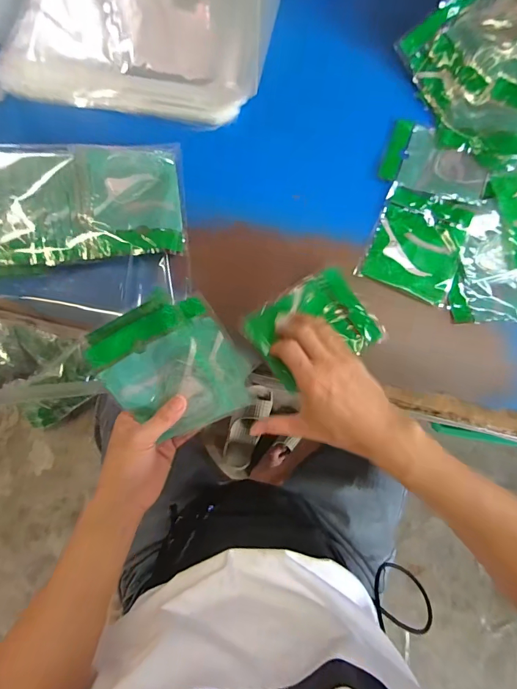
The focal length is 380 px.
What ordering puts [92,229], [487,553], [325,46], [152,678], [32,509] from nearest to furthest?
[152,678], [487,553], [92,229], [325,46], [32,509]

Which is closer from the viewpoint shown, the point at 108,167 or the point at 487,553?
the point at 487,553

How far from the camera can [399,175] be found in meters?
0.497

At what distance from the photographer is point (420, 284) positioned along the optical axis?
18.11 inches

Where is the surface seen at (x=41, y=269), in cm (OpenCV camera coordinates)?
(-25.3, -8.6, 44.7)

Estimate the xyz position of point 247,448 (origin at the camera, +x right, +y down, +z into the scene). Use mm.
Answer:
(-32, 299, 1084)

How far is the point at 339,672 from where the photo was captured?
30.0 centimetres

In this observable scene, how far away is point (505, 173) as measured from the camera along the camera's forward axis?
0.492 metres

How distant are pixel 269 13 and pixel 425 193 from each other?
322 millimetres

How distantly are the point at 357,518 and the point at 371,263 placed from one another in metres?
0.370

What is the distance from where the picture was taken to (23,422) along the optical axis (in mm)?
1085

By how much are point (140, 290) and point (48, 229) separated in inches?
4.97

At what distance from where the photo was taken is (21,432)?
3.561ft

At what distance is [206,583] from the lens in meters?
0.412

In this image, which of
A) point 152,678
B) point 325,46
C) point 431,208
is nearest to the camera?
point 152,678

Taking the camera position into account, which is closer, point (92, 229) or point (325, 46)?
point (92, 229)

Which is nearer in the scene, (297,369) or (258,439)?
(297,369)

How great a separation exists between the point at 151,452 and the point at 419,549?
0.983 meters

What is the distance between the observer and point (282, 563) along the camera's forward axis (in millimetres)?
440

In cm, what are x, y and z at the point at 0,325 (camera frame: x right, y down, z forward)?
(-75.6, -5.3, 111.8)

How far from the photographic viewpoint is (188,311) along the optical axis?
1.240ft

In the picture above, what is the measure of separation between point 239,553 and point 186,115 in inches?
21.71

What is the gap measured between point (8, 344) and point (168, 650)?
3.606ft
